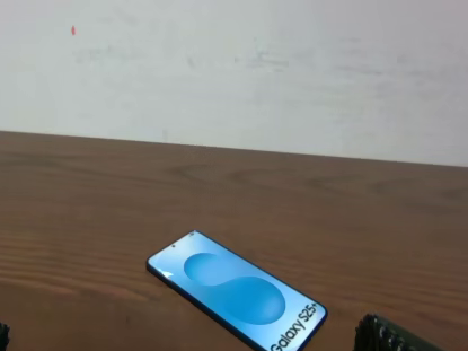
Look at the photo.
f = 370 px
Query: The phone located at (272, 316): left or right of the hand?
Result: For the phone located at (272, 316), it's right.
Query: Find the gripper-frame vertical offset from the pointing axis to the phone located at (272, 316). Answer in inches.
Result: Shift 5.7 in down.
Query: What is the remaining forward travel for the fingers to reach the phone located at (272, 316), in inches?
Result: 6.3 in along the approach axis.
